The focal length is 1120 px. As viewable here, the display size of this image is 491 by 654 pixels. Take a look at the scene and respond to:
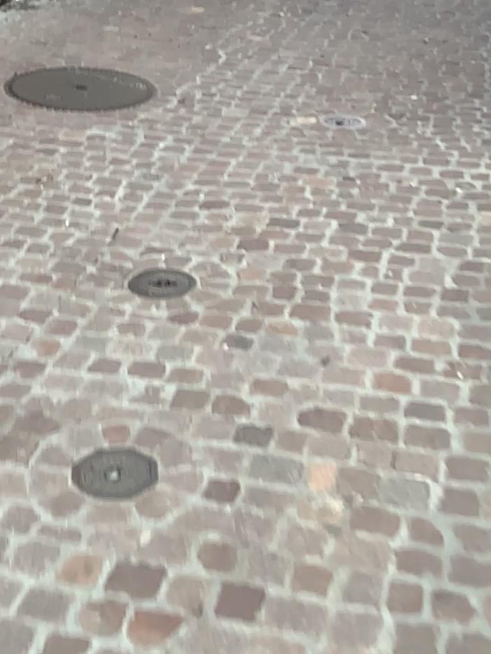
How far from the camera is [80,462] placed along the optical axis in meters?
2.55

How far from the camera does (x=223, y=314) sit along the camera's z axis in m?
3.18

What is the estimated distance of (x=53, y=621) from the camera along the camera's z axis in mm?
2102

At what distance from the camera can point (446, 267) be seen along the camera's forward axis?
11.3 ft

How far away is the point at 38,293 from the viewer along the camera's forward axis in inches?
128

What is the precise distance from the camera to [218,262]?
3.48 meters

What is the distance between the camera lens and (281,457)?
2.59 m

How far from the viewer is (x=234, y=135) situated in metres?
4.57

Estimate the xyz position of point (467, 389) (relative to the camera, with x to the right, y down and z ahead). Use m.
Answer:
(0.54, 0.15, 2.84)

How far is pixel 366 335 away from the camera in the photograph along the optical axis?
3081mm

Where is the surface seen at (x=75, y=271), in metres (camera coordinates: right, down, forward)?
(-0.52, -0.16, 3.39)

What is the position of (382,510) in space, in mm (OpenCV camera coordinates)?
(281, 377, 2426)
